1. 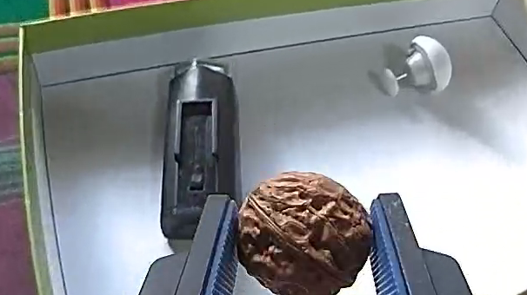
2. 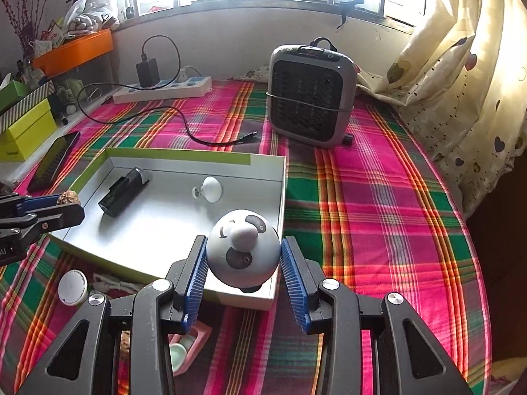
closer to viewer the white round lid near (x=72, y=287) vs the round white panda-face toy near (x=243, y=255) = round white panda-face toy
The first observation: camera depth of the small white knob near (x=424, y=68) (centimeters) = 22.8
